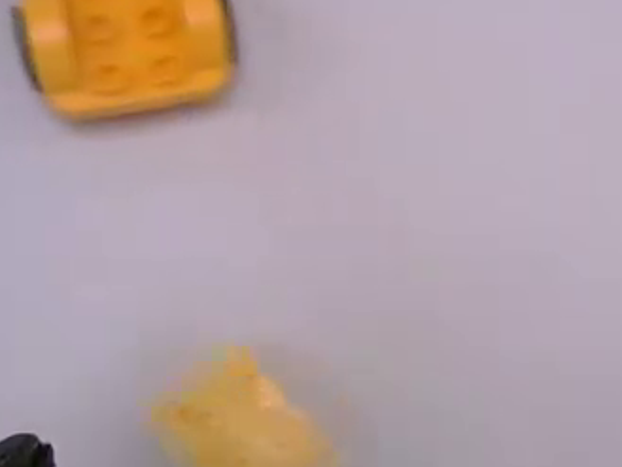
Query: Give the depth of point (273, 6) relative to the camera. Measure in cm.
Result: 25.9 centimeters
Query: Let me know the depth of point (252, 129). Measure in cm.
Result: 25.0 centimeters
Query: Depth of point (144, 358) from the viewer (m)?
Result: 0.233 meters
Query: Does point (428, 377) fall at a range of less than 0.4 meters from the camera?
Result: yes
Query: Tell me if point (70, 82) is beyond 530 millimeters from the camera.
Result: no
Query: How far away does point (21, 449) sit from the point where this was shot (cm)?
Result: 9.5 centimeters
